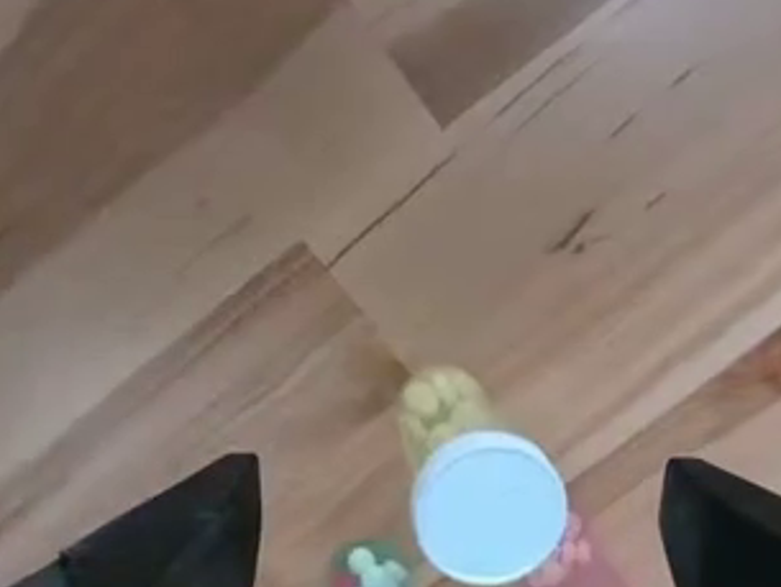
(1) the white cap at pixel (490, 490) how wide
Measure in mm. Digits only.
Solution: 27
(2) please estimate depth for the white cap at pixel (490, 490)
Measure in mm. Digits only.
Solution: 145
